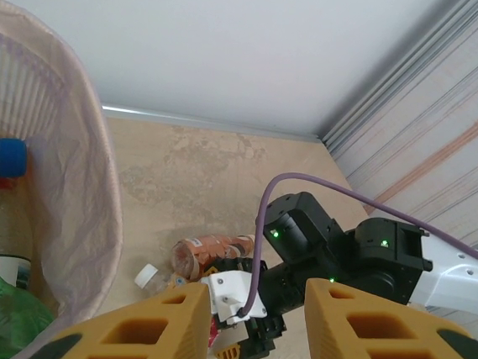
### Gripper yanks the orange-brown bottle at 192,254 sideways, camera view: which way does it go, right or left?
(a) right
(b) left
a

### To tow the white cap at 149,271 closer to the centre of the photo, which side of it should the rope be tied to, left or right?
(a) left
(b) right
b

